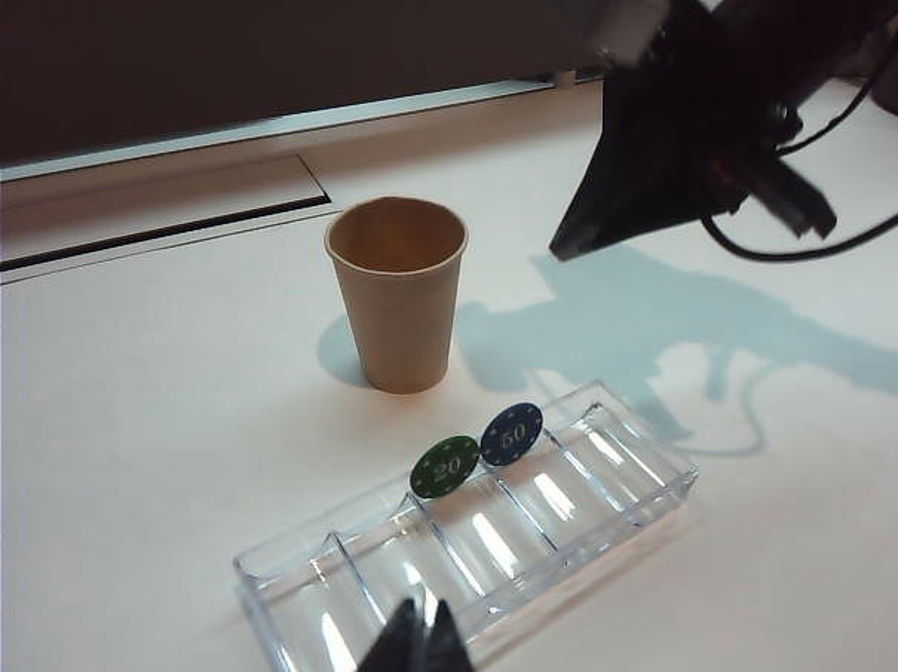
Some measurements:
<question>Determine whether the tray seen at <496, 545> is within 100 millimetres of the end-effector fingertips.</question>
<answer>No</answer>
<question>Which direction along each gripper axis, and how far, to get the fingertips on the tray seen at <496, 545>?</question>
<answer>12 millimetres to the right, 148 millimetres down, 167 millimetres forward</answer>
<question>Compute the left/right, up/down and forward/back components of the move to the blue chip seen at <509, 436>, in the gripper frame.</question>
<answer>18 millimetres to the right, 118 millimetres down, 210 millimetres forward</answer>
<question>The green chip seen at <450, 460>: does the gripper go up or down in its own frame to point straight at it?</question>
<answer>Down</answer>
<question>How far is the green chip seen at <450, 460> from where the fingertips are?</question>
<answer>Approximately 223 millimetres</answer>
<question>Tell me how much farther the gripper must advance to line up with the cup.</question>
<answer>Approximately 304 millimetres</answer>
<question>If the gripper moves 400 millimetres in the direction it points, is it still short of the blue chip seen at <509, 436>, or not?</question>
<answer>No</answer>
